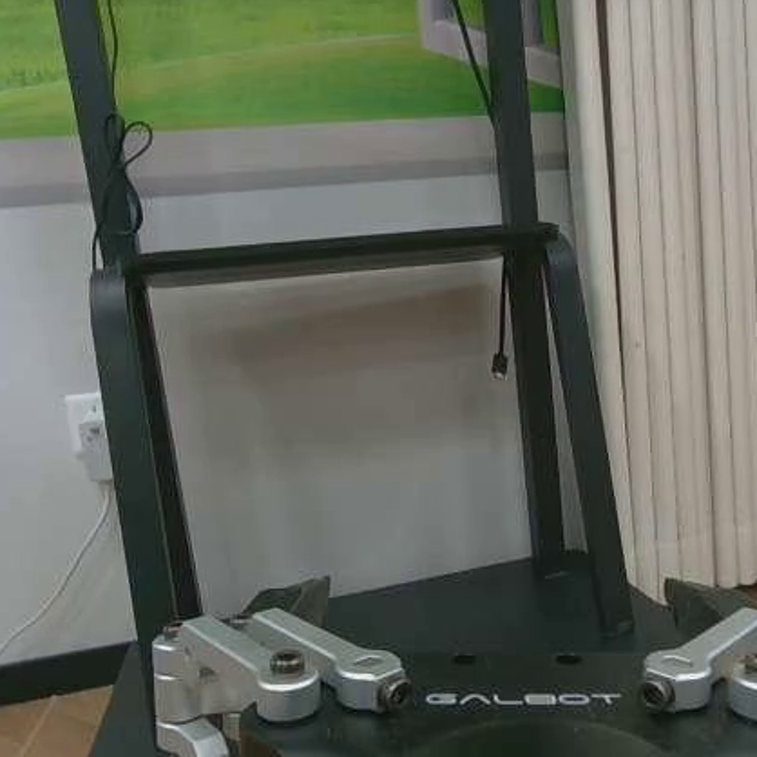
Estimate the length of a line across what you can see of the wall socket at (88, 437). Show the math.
Real span ≈ 12.1 cm
Endpoints: (82, 395), (95, 481)
Span in pixels = √((95 - 82)² + (481 - 395)²) = 87 px
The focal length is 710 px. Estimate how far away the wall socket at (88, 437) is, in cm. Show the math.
Distance = focal length × real span / span in pixels = 710 × 12.1 / 87 = 98.7 cm
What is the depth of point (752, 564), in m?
1.108
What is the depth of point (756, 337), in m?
1.055
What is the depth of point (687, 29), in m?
0.968
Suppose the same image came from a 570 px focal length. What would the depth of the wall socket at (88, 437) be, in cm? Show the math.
Distance = focal length × real span / span in pixels = 570 × 12.1 / 87 = 79.3 cm
